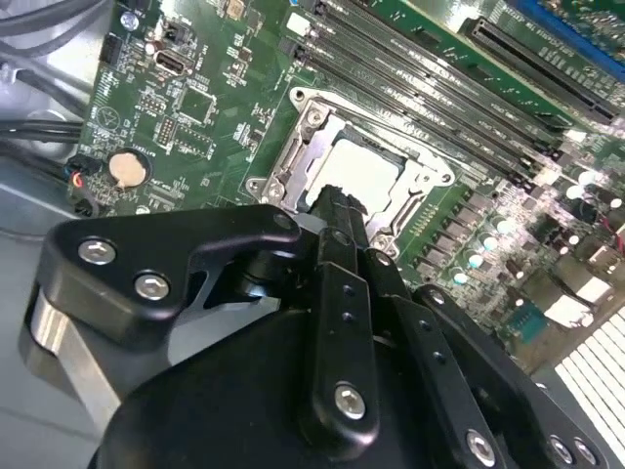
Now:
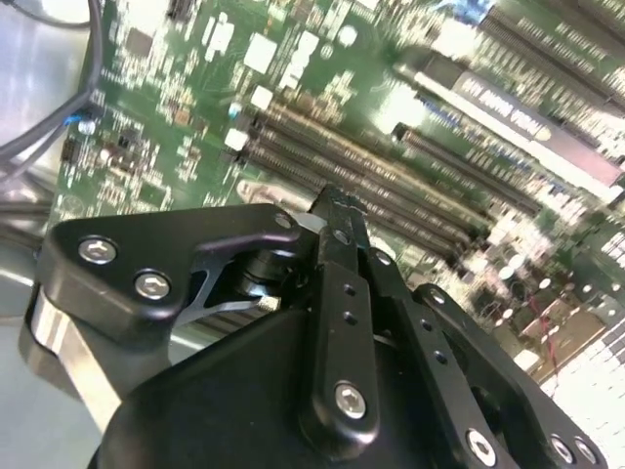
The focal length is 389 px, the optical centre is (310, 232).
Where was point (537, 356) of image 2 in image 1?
[607, 285]
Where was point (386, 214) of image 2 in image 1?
[448, 126]
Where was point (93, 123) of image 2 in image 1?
[136, 18]
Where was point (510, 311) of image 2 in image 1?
[575, 238]
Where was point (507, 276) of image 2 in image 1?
[575, 195]
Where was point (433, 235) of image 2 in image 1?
[496, 150]
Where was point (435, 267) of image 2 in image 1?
[495, 189]
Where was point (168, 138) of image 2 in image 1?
[217, 36]
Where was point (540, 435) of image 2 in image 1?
on the gripper
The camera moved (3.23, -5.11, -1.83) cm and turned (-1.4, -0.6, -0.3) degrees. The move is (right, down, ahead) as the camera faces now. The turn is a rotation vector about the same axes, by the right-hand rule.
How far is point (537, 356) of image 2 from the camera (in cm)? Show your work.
In image 1: (607, 285)
Lens distortion: small
Corrected for the turn = (607, 285) rotated by (1.4, 0.6, 0.3) degrees = (612, 277)
Parallax in y = 277 - 356 = -79 px
Pixels from centre = 277 - 232 = 45 px
Depth = (focal length * move down - pixels from centre * move ahead) / parallax = (389 * (-5.11) - 45 * (-1.83)) / (-79) = (-1987.79 - (-82.35)) / (-79) = -1905.44 / (-79) = 24.1 cm
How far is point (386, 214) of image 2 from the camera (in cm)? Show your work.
In image 1: (448, 126)
Lens distortion: small
Corrected for the turn = (448, 126) rotated by (1.4, 0.6, 0.3) degrees = (454, 116)
Parallax in y = 116 - 214 = -98 px
Pixels from centre = 116 - 232 = -116 px
Depth = (focal length * move down - pixels from centre * move ahead) / parallax = (389 * (-5.11) - (-116) * (-1.83)) / (-98) = (-1987.79 - 212.28) / (-98) = -2200.07 / (-98) = 22.4 cm
